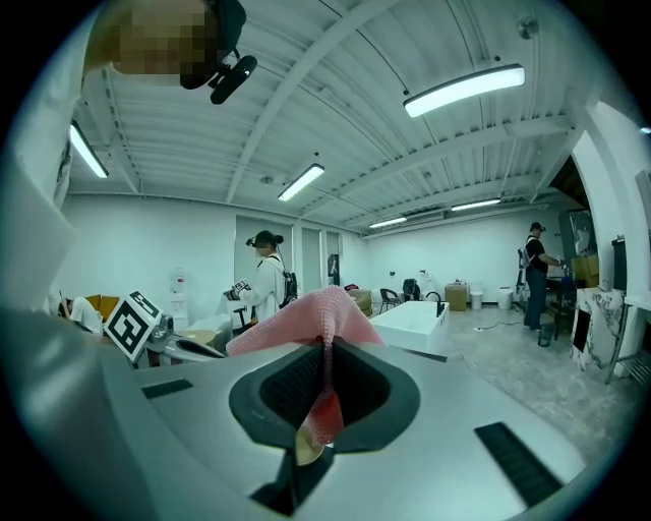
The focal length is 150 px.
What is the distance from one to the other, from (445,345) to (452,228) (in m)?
3.458

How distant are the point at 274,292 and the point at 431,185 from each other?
11.792ft

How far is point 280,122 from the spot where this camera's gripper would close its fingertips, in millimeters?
2203

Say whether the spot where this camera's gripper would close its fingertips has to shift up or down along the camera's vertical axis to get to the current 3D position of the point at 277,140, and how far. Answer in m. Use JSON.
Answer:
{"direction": "up", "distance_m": 1.658}

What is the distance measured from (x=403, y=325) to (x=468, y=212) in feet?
13.417

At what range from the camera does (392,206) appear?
3.892m

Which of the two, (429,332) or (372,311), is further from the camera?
(372,311)

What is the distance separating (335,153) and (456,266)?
13.868 ft

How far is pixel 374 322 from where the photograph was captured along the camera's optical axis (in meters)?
1.694

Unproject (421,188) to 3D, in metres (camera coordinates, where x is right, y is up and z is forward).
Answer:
(2.043, 1.599, 2.919)

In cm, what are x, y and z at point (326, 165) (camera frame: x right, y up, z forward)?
(-5.8, 157.4, 228.6)

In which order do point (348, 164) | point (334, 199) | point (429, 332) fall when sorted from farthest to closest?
point (334, 199), point (348, 164), point (429, 332)

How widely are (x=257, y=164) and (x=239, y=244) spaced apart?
5.814 ft

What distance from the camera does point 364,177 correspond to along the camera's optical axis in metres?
2.565

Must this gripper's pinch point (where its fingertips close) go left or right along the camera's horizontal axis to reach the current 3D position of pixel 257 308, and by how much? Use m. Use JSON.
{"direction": "left", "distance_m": 0.657}

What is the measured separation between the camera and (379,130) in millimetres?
1563

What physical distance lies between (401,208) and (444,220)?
136.4 centimetres

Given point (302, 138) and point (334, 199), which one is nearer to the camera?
point (302, 138)

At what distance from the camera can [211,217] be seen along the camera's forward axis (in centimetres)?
263.9

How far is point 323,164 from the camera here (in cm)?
225.9

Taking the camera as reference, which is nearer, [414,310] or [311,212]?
[414,310]

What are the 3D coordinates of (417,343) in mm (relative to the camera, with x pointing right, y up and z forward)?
(843, -793, 1245)

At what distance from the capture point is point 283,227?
387.3 centimetres

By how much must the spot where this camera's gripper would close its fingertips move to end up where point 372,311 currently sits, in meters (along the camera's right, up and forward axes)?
(1.159, -1.310, 3.777)

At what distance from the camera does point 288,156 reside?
2004mm

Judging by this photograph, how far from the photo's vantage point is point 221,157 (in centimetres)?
172.4

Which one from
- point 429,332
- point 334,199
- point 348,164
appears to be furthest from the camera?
point 334,199
